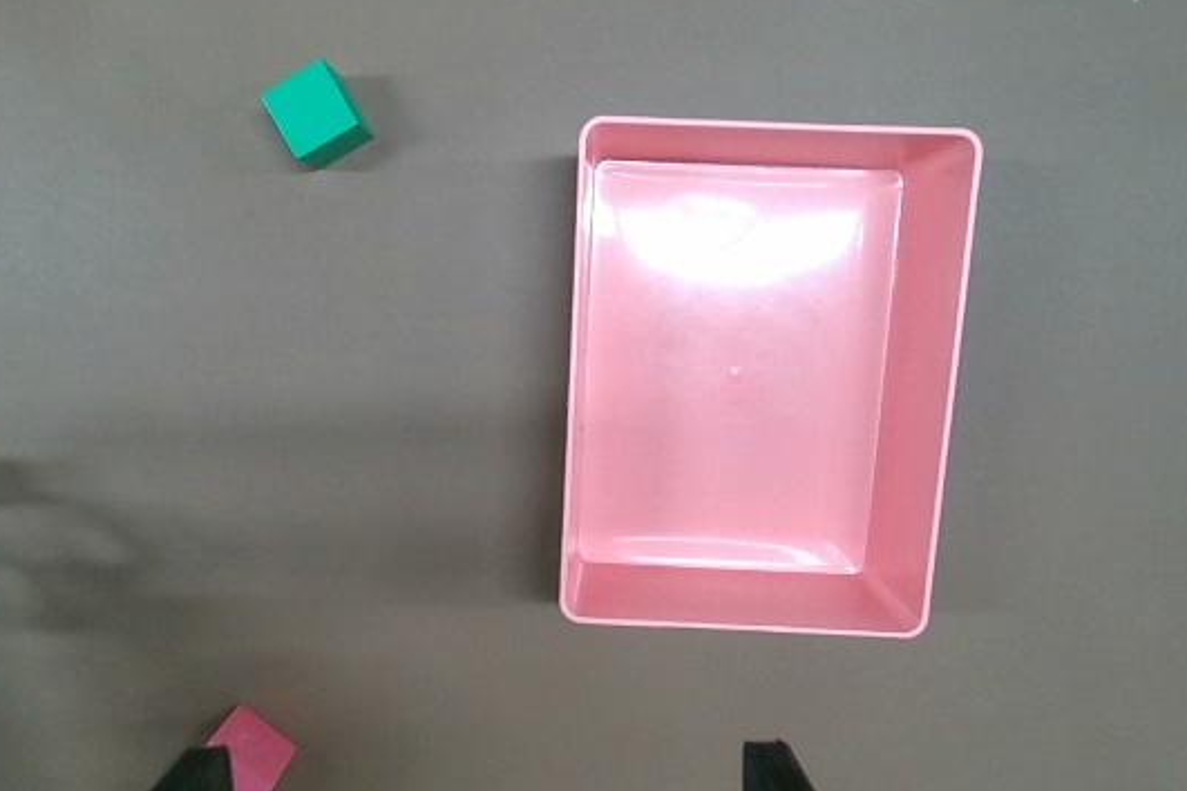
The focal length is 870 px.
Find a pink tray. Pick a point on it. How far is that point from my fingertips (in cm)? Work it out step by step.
Where the fingertips would meet: pixel (489, 756), depth ≈ 16.4 cm
Pink tray: pixel (772, 271), depth ≈ 62.5 cm
Forward = object depth - fingertip depth = 62.5 - 16.4 = 46.1 cm
Right of the fingertips ≈ 17.4 cm
Down from the fingertips ≈ -18.3 cm
Distance = √(forward² + right² + down²) = √(46.1² + 17.4² + (-18.3)²) = 52.6 cm
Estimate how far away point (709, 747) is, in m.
0.69
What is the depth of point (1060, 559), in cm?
65.1
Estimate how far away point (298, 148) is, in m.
0.57
